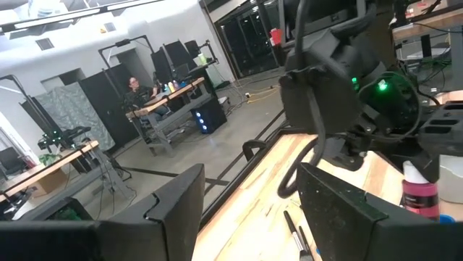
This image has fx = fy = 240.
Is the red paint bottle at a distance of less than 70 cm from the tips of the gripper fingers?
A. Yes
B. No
A

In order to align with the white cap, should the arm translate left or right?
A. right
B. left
A

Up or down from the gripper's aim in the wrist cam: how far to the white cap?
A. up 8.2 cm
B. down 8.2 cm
B

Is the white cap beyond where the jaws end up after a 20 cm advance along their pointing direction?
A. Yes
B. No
B

